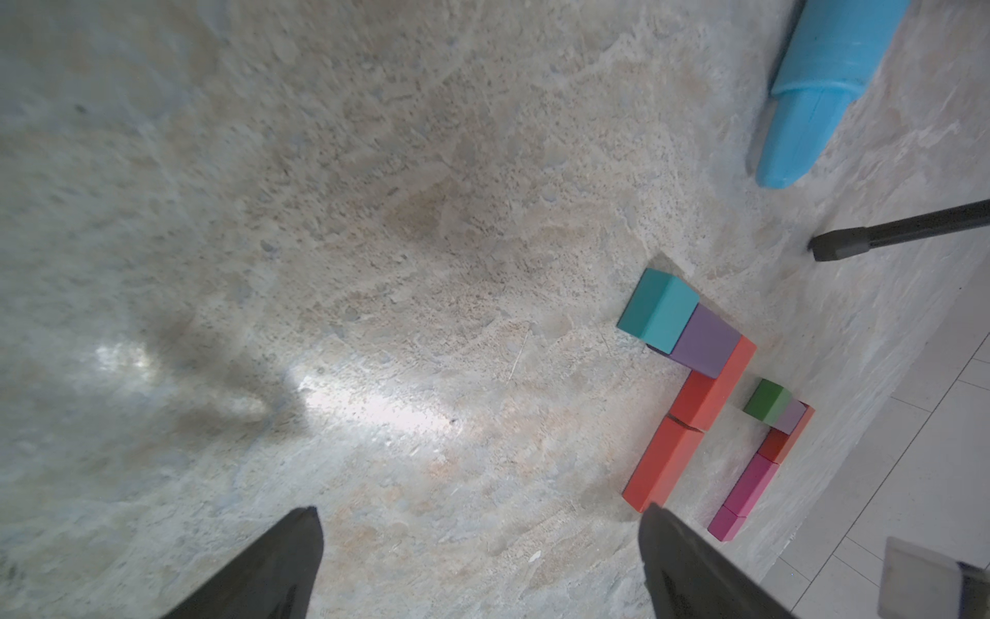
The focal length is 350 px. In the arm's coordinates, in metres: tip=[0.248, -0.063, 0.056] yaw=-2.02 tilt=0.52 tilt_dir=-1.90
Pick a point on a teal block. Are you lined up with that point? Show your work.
Teal block: pixel (659, 312)
Going straight down, the gripper lands at: (424, 422)
Error right in the picture ≈ 0.106 m
Error up in the picture ≈ 0.027 m
Picture right, in the arm's axes = (cos(yaw), sin(yaw)) = (cos(-2.02), sin(-2.02)) = (-0.434, -0.901)
Picture up, in the arm's axes = (-sin(yaw), cos(yaw)) = (0.901, -0.434)
Move = error right * picture right + error up * picture up = 0.106 * (-0.434, -0.901) + 0.027 * (0.901, -0.434) = (-0.022, -0.107) m
Goal = tip + move = (0.248, -0.063) + (-0.022, -0.107) = (0.226, -0.170) m
Distance to move = sqrt((-0.022)^2 + (-0.107)^2) = 0.109 m
Lined up (within 0.02 m)? 0.109 >= 0.02, so no
